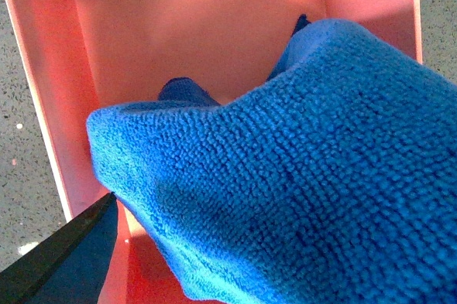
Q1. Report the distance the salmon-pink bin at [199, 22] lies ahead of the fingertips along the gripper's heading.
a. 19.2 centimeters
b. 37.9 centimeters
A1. a. 19.2 centimeters

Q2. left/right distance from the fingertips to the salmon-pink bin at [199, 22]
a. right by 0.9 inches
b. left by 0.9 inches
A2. b. left by 0.9 inches

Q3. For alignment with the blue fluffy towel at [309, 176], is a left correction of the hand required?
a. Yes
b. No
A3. b. No

